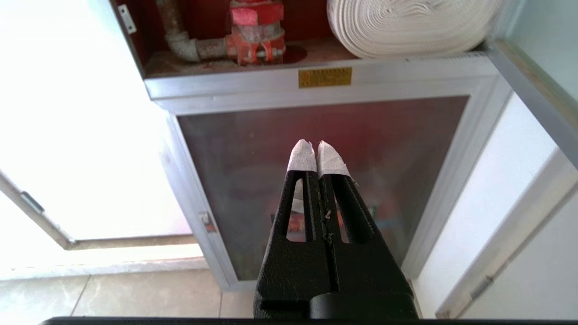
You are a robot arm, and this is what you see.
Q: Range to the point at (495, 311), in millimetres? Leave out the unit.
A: 681
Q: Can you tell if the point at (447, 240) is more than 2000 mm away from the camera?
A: No.
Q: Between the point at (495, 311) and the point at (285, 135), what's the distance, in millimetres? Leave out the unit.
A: 634
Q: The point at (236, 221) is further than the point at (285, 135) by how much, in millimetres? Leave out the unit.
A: 189
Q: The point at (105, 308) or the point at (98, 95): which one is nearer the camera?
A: point at (98, 95)
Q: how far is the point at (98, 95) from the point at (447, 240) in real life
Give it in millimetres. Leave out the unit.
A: 1013
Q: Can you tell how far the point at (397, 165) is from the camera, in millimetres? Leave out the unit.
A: 663
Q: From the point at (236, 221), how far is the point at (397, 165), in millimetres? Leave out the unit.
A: 427
